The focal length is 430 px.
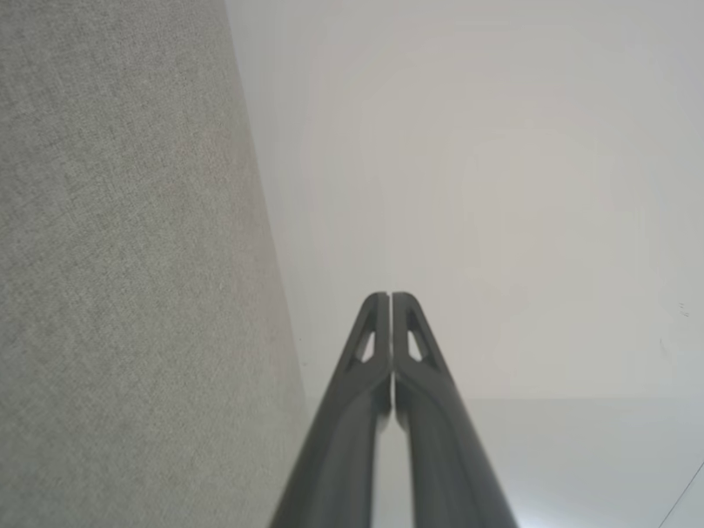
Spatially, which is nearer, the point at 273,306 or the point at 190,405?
the point at 190,405

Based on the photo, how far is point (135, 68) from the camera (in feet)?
0.720

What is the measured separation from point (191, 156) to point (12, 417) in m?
0.167

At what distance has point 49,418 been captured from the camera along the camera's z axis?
17.9 centimetres

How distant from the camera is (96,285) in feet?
0.655

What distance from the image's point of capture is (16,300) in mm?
163

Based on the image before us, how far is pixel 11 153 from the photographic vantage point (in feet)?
0.514

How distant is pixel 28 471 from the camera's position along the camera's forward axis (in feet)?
0.564

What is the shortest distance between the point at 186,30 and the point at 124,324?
0.185 metres

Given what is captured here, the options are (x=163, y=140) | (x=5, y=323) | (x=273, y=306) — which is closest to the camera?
(x=5, y=323)

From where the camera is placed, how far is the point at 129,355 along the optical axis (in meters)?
0.221

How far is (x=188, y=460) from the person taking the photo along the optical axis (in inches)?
10.76

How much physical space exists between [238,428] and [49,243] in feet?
0.709

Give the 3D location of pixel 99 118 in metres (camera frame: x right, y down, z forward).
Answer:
(-0.112, -0.065, 0.196)

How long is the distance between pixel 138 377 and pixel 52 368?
0.054 metres

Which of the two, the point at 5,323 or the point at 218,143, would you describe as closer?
the point at 5,323

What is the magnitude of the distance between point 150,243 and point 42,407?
0.090m

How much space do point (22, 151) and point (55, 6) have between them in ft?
0.202

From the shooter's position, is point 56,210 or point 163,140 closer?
point 56,210

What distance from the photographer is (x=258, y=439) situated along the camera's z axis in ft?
1.285

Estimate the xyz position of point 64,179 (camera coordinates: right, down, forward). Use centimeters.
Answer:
(-11.5, -3.4, 18.0)

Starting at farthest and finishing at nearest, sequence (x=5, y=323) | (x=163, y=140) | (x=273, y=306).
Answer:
(x=273, y=306), (x=163, y=140), (x=5, y=323)

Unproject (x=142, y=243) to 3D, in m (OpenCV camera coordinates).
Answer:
(-0.106, -0.011, 0.229)
